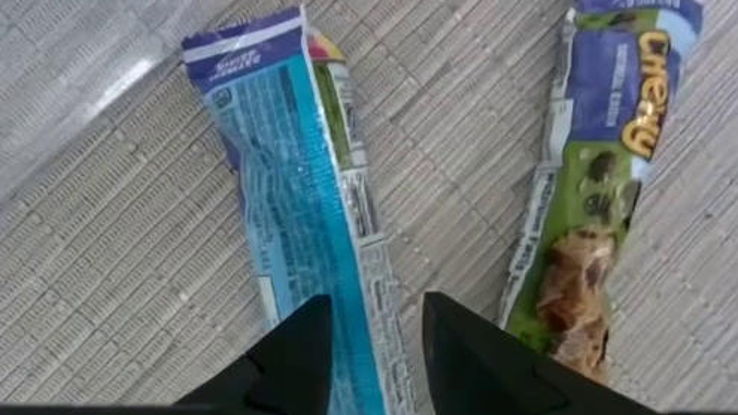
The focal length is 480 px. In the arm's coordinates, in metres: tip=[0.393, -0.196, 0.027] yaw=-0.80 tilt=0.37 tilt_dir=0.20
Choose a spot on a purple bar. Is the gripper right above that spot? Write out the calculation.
Purple bar: at (597, 184)
Going straight down, the gripper lands at: (373, 311)
Offset right in the image ≈ 0.063 m
Offset up in the image ≈ 0.031 m
Image right, in the arm's axes = (cos(yaw), sin(yaw)) = (cos(-0.80), sin(-0.80)) = (0.697, -0.717)
Image up, in the arm's axes = (-sin(yaw), cos(yaw)) = (0.717, 0.697)
Move = offset right × image right + offset up × image up = 0.063 × (0.697, -0.717) + 0.031 × (0.717, 0.697) = (0.066, -0.024) m
Target = tip + move = (0.393, -0.196) + (0.066, -0.024) = (0.459, -0.220) m
Length of the move = √(0.066² + (-0.024)²) = 0.070 m
Lined up (within 0.02 m)? 0.070 ≥ 0.02, so no
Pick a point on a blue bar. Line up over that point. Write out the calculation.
Blue bar: at (303, 215)
Going straight down, the gripper lands at: (373, 311)
Offset right in the image ≈ -0.017 m
Offset up in the image ≈ 0.023 m
Image right, in the arm's axes = (cos(yaw), sin(yaw)) = (cos(-0.80), sin(-0.80)) = (0.697, -0.717)
Image up, in the arm's axes = (-sin(yaw), cos(yaw)) = (0.717, 0.697)
Move = offset right × image right + offset up × image up = -0.017 × (0.697, -0.717) + 0.023 × (0.717, 0.697) = (0.005, 0.028) m
Target = tip + move = (0.393, -0.196) + (0.005, 0.028) = (0.398, -0.168) m
Length of the move = √(0.005² + 0.028²) = 0.028 m
Lined up before the move (within 0.02 m)? 0.028 ≥ 0.02, so no
